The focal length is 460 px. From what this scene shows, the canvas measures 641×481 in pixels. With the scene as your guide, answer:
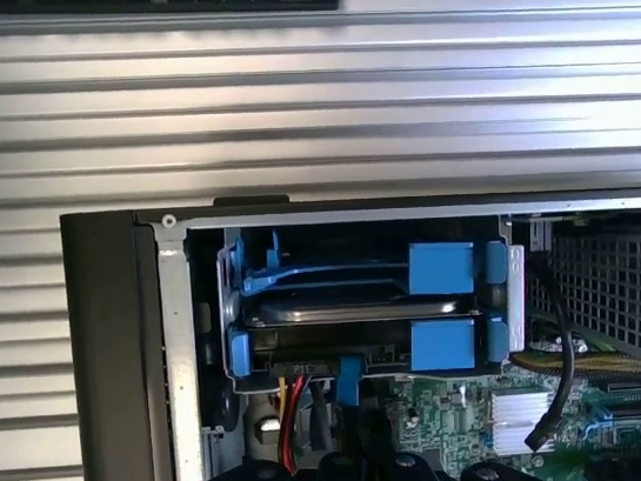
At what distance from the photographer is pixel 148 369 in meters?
0.171

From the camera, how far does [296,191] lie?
34.2cm

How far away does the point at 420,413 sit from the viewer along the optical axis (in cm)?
33.1

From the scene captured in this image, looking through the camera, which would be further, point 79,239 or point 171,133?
point 171,133

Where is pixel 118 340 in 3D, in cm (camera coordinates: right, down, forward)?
(-7.5, 3.7, 17.0)

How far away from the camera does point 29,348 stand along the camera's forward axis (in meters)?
0.340

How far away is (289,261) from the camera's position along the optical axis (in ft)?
0.713

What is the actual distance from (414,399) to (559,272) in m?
0.140

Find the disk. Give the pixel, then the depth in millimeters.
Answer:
(356, 314), 193 millimeters

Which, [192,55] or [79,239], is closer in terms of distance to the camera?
[79,239]

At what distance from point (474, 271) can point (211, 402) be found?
0.120 metres

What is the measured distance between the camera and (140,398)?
0.171 metres

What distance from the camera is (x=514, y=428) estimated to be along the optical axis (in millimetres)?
326

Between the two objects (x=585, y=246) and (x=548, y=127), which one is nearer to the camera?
(x=585, y=246)

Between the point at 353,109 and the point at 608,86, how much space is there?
19.6 cm

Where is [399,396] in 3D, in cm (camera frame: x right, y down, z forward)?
(5.6, 11.2, 32.7)

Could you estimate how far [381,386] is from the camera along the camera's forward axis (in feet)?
1.084

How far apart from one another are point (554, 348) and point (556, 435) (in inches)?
2.78
